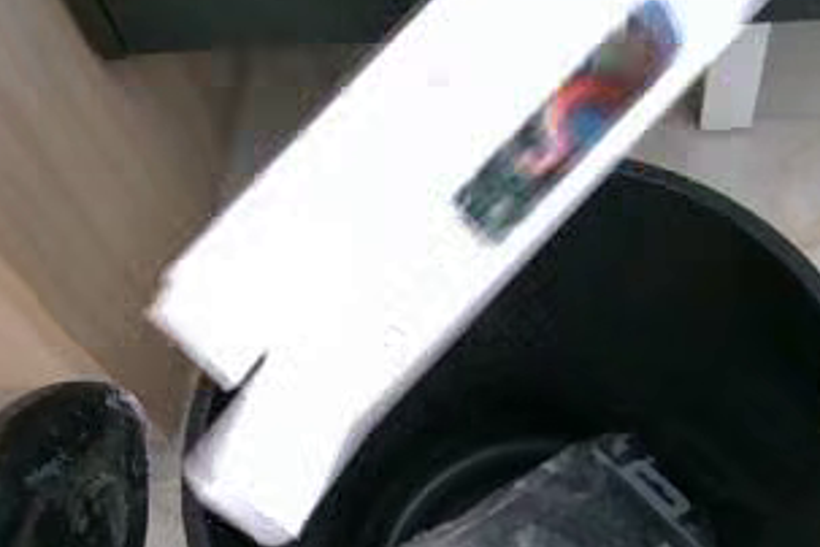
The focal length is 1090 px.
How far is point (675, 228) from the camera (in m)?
0.52
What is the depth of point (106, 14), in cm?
62.7
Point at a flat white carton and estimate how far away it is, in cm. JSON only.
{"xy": [466, 177], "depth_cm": 42.7}
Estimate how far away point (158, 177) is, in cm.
74.3
